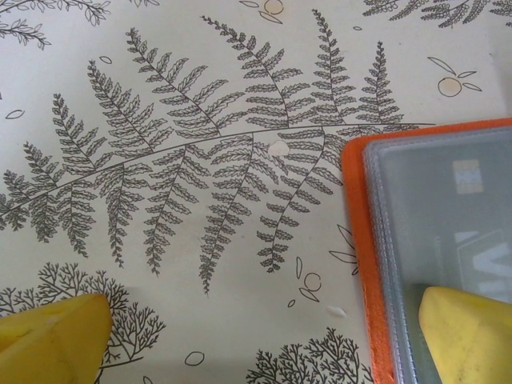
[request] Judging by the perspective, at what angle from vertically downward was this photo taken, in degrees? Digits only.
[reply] 10
